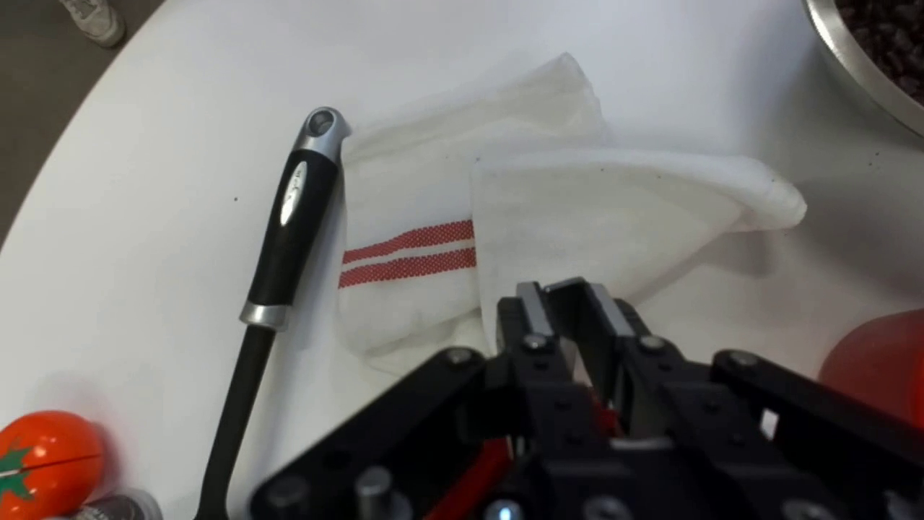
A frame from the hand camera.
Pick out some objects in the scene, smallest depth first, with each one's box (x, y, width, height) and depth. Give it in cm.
- red plastic object: [819, 310, 105, 118]; 19.1 cm
- metal bowl: [804, 0, 120, 136]; 19.3 cm
- white cloth towel: [339, 54, 467, 320]; 25.9 cm
- red tomato: [0, 411, 103, 109]; 26.8 cm
- black handled utensil: [195, 108, 154, 412]; 28.3 cm

